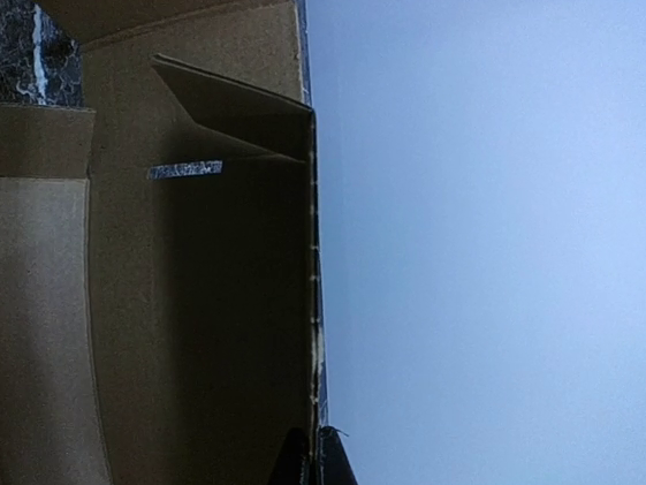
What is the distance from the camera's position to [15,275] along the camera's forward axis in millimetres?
128

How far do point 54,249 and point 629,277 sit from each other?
0.75 metres

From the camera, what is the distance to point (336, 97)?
647mm

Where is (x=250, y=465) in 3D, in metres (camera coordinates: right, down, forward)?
(-0.028, 0.088, 0.136)

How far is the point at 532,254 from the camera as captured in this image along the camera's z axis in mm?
576

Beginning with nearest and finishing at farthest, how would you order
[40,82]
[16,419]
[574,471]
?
1. [16,419]
2. [40,82]
3. [574,471]

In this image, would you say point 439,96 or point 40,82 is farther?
point 439,96

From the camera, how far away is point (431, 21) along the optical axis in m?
0.60

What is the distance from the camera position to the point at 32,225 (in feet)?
0.45

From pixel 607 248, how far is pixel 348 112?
1.636ft

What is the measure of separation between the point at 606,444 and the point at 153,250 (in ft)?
2.63

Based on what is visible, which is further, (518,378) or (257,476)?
(518,378)

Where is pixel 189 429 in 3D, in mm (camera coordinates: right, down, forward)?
(-54, 76, 142)

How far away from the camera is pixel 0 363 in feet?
0.39

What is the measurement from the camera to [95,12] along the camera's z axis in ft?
0.48

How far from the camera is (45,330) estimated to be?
0.446 ft

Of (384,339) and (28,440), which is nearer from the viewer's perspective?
(28,440)

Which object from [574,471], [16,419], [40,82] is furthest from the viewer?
[574,471]

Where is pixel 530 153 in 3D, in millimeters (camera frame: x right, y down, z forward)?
(338, -144, 571)

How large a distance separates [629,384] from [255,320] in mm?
728

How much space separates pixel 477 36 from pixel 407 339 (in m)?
0.53

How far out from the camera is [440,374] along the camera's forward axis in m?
0.62

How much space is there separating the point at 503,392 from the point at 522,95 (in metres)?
0.50
